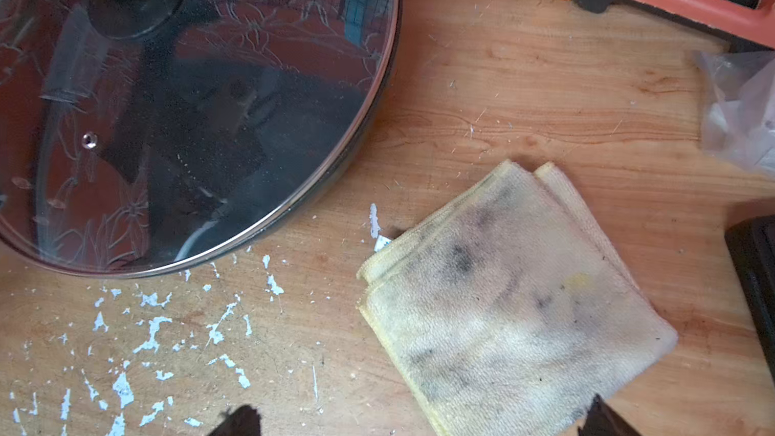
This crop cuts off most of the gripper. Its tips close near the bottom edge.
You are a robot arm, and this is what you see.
the folded cream cloth near (512, 321) left or right of hand = right
